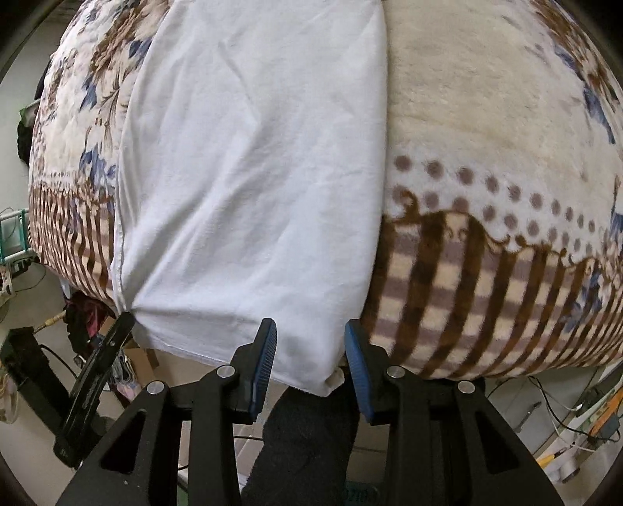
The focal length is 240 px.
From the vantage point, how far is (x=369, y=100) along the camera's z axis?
0.405ft

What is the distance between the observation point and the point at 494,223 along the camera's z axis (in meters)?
0.13

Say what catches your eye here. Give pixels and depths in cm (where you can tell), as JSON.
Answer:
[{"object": "fleecy blanket", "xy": [487, 117], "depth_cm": 10.5}, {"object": "folded hem", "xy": [331, 380]}, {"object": "white cloth", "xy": [249, 175], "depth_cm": 15.8}]

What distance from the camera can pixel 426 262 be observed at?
0.15 meters

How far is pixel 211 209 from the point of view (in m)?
0.17

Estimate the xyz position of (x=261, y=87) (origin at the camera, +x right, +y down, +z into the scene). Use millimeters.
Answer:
(-36, -127, 138)

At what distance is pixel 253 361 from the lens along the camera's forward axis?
89 millimetres

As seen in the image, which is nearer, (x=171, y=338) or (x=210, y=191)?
(x=210, y=191)

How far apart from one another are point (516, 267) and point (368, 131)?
5.47 inches

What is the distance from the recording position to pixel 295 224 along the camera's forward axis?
0.16m

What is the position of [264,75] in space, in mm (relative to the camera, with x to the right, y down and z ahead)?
(-35, -138, 135)

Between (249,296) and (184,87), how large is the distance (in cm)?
19.8

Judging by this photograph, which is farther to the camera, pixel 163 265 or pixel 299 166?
pixel 163 265

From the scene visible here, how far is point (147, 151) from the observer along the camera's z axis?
180 millimetres

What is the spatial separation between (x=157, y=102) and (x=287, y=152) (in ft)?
0.53

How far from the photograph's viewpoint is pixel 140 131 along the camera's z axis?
175 millimetres

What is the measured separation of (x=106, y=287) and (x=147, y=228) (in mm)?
171
